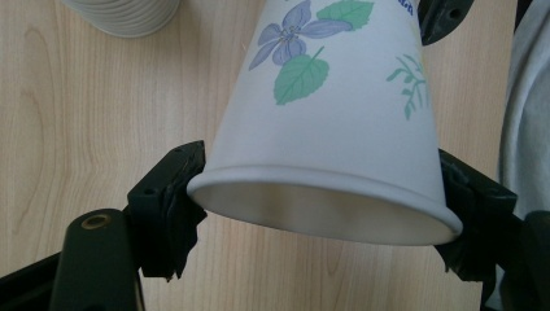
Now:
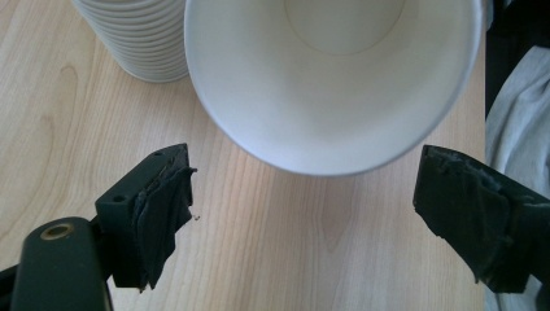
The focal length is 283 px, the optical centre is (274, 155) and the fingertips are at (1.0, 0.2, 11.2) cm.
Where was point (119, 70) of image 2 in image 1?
[90, 27]
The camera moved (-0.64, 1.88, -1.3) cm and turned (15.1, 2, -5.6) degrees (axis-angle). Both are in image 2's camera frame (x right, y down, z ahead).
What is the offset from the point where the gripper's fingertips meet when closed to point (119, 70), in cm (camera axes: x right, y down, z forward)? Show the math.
In image 1: (90, 27)
Lens distortion: small
Corrected for the turn = (90, 27) rotated by (-15.1, -2, 5.6) degrees = (101, 91)
Parallax in y = 91 − 70 = 21 px
Pixels from centre = 91 − 155 = -64 px
Depth = (focal length × move down − pixels from centre × move ahead) / parallax = (283 × 1.88 − (-64) × (-1.3)) / 21 = (532.04 − 83.2) / 21 = 448.84 / 21 = 21.4 cm
Right of the camera = (x − centre x) × depth / focal length = (119 − 274) × 21.4 / 283 = -11.7 cm
Down from the camera = (y − centre y) × depth / focal length = (70 − 155) × 21.4 / 283 = -6.4 cm
From the fingertips = (right, down, depth) − fingertips = (-11.7, -6.4, 21.4) − (1.0, 0.2, 11.2) = (-12.7, -6.6, 10.2) cm
Is that point where the fingertips would close? no
